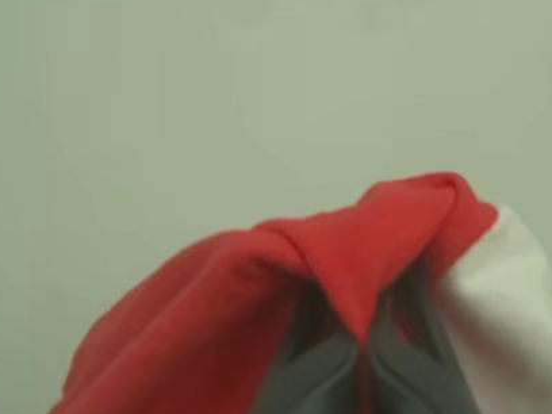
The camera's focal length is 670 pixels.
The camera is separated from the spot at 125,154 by 20.4 in.
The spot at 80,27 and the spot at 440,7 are 10.2 in apart.
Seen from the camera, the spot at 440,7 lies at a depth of 19.5 in.
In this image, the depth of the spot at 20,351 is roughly 21.8 in.
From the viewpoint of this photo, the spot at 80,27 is 19.5 in away.
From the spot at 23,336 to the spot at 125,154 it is 6.5 in.
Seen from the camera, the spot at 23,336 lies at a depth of 21.7 in.
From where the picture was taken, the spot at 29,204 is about 20.7 in away.
